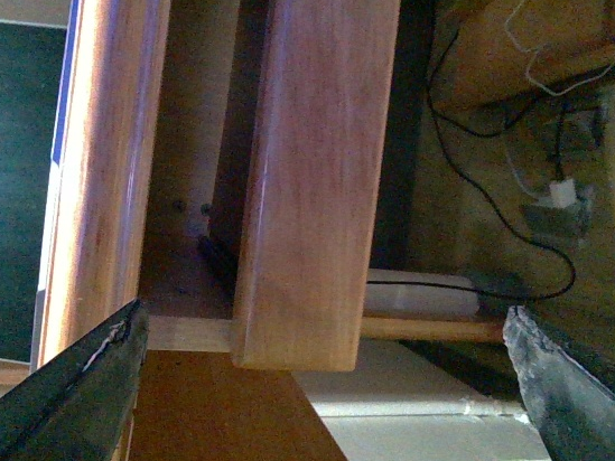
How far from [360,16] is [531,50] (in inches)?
30.96

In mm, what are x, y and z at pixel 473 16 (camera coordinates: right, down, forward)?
(349, -453, 949)

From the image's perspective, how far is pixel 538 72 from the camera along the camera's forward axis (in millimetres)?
784

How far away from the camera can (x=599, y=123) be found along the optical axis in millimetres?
766

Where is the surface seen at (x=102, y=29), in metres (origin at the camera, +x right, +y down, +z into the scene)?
(-0.062, -0.061, 0.132)

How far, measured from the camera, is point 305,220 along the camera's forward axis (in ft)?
0.51

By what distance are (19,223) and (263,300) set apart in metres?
0.34

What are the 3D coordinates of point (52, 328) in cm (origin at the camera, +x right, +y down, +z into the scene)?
(-8.0, 3.1, 13.6)

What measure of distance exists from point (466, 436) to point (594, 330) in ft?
0.96

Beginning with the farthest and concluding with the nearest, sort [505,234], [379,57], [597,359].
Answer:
[505,234]
[379,57]
[597,359]

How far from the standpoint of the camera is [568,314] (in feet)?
2.57

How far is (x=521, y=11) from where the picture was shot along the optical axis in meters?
0.83

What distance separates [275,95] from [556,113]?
853 mm

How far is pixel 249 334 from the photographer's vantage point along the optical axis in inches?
6.09

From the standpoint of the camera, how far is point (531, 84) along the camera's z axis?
0.81m

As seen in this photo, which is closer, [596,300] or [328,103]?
[328,103]

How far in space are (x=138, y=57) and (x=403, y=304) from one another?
70.1 centimetres

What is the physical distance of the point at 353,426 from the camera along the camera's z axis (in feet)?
1.99

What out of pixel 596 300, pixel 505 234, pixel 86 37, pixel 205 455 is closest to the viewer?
pixel 86 37

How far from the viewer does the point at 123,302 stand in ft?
0.47

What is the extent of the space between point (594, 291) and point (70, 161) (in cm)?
82.9

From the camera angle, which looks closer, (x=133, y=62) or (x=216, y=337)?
(x=133, y=62)
